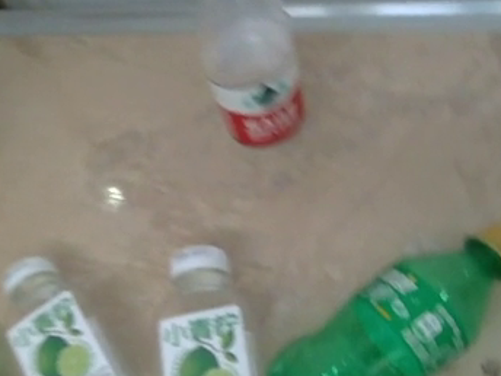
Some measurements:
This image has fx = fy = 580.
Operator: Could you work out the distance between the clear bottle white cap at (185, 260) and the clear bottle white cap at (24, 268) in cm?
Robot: 12.3 cm
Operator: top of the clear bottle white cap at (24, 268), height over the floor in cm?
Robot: 4.1 cm
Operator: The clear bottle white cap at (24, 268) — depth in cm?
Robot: 41.5 cm
